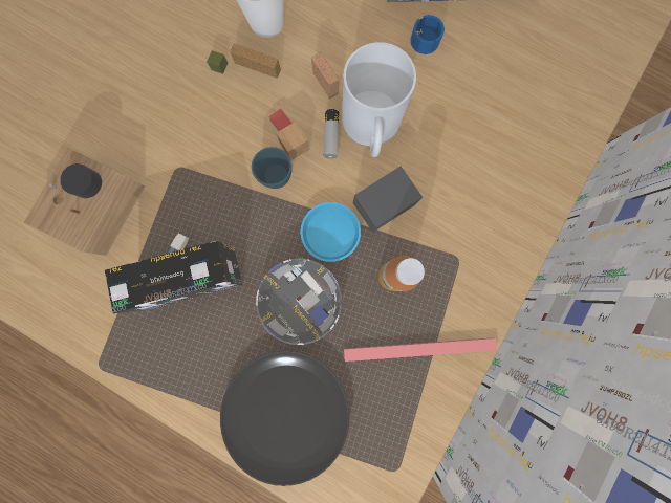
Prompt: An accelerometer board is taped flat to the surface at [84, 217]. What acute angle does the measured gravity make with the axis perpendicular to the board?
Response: Approx. 1°

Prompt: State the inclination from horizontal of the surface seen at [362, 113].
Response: Approx. 90°

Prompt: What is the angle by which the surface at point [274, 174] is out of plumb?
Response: Approx. 90°

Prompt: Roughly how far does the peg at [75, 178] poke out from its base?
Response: Approx. 2.0 centimetres

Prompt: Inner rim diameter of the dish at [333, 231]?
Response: Approx. 8.1 centimetres

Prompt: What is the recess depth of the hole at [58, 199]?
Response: Approx. 0.6 centimetres

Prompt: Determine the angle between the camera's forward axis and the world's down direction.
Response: Approx. 6°

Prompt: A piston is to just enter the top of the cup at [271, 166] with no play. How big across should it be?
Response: Approx. 5.1 centimetres

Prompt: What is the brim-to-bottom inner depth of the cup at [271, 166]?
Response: Approx. 4.0 centimetres

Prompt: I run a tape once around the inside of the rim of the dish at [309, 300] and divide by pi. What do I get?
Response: Approx. 11.3 centimetres

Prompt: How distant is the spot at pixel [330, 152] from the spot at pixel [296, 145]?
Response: Approx. 5.1 centimetres

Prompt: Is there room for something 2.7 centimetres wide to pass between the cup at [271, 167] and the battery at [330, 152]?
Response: Yes

